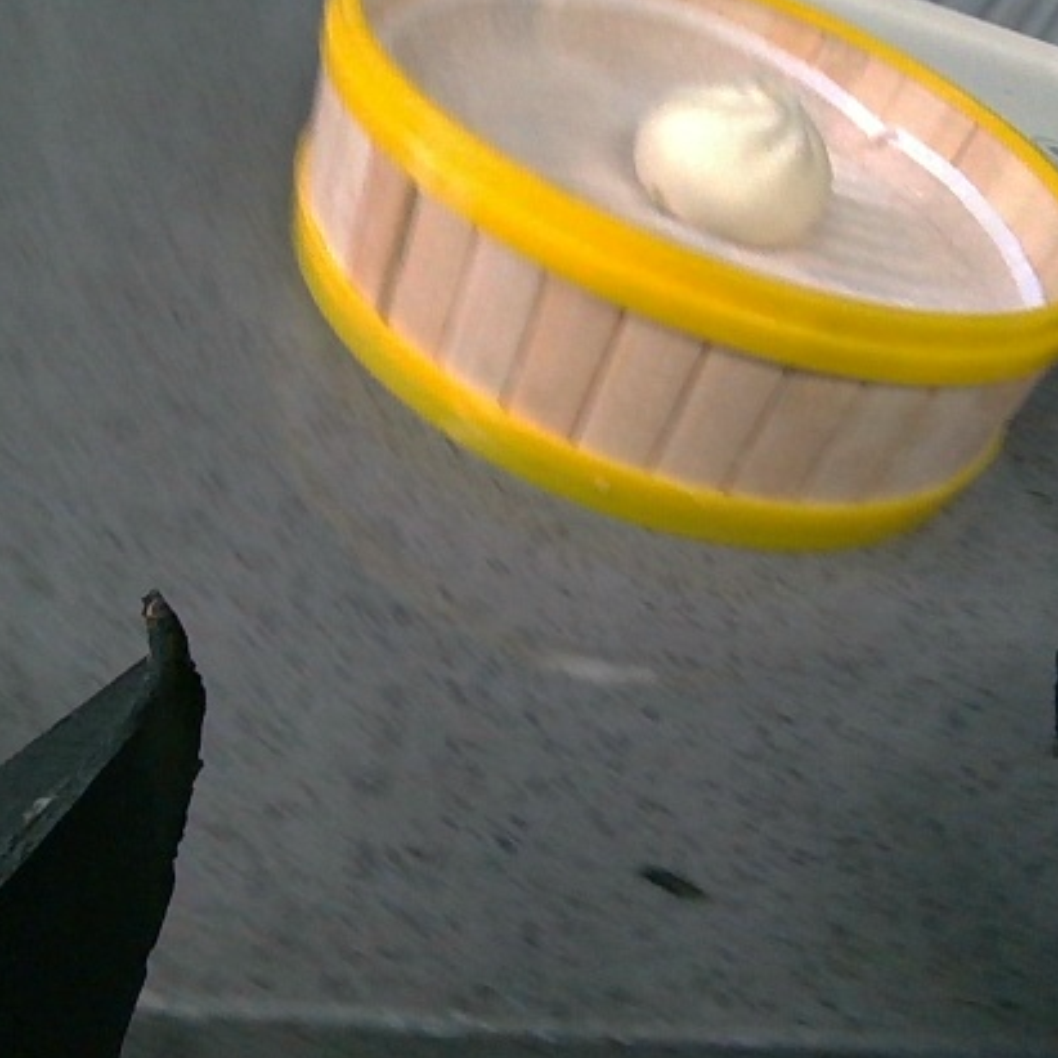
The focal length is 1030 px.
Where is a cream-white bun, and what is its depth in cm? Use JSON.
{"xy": [734, 158], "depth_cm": 27.4}
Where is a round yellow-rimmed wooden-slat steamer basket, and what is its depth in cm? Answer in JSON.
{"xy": [583, 371], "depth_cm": 21.4}
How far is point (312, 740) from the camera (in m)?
0.17
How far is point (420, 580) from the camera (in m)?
0.20
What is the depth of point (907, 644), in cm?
23.5
